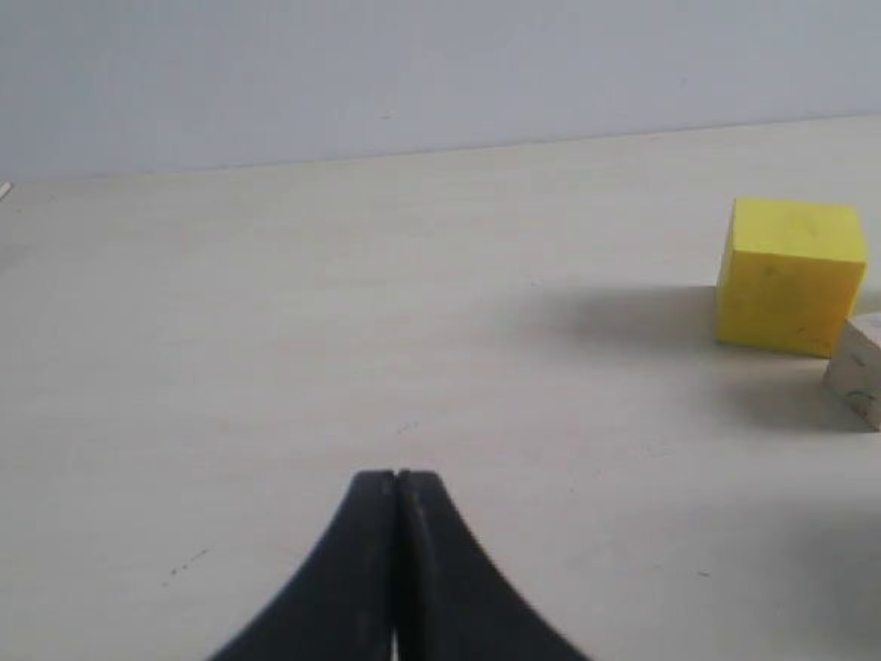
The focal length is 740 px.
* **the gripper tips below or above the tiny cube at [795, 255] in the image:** below
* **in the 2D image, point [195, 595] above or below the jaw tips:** below
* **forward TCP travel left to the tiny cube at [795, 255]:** 25.6cm
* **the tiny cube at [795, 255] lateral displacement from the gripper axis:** right by 19.5cm
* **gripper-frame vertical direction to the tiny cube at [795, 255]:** down
